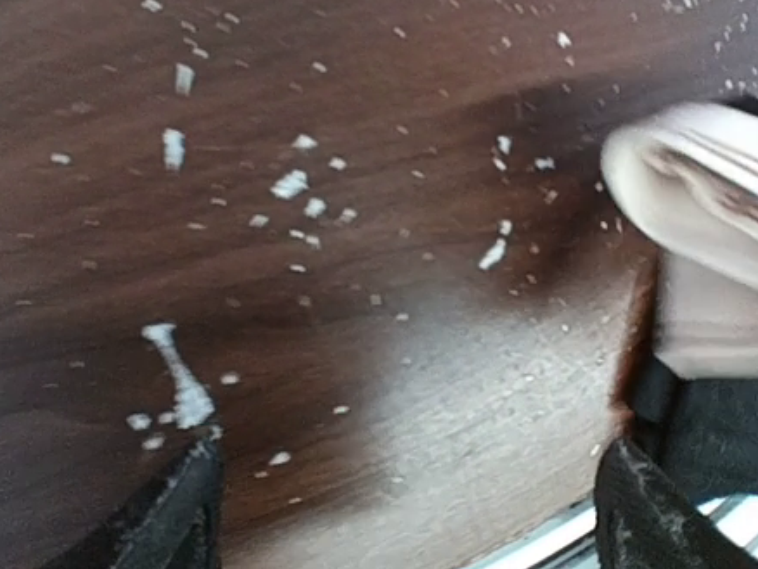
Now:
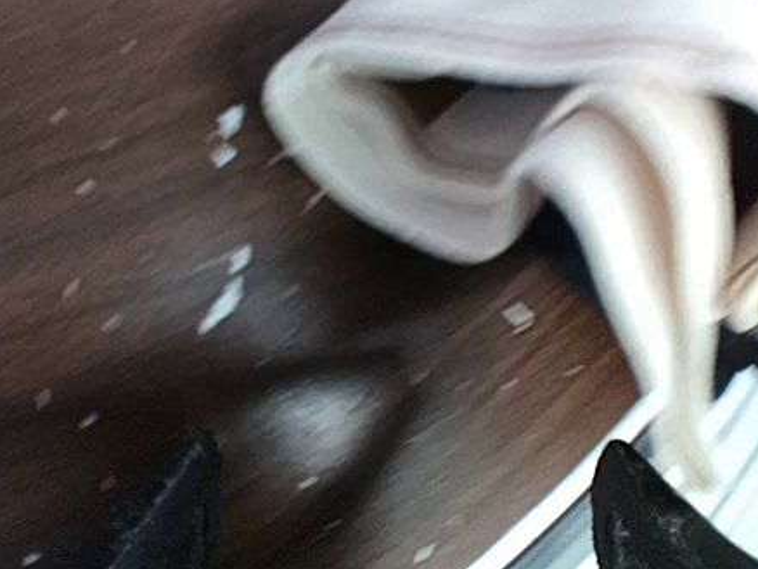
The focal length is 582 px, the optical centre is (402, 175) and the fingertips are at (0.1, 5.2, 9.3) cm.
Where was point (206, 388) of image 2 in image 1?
[477, 302]
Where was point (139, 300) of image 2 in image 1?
[445, 244]
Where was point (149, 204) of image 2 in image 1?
[455, 188]
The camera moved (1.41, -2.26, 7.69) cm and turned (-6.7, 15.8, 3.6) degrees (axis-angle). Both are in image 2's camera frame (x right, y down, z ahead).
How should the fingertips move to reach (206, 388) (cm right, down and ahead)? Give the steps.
Same point in image 1: (477, 302)
Lens distortion: too large to triangulate
Depth by eye ≈ 10.5 cm
Right of the camera ≈ -3.8 cm
Down from the camera ≈ 4.2 cm
Offset = (right, down, depth) - fingertips = (-3.8, 4.2, 10.5) - (0.1, 5.2, 9.3) = (-3.9, -1.0, 1.2) cm
Between the fingers? maybe
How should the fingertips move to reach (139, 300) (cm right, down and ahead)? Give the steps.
Same point in image 1: (445, 244)
Lens distortion: too large to triangulate
Depth by eye ≈ 10.1 cm
Right of the camera ≈ -5.0 cm
Down from the camera ≈ 2.4 cm
Offset = (right, down, depth) - fingertips = (-5.0, 2.4, 10.1) - (0.1, 5.2, 9.3) = (-5.1, -2.8, 0.8) cm
Between the fingers? no
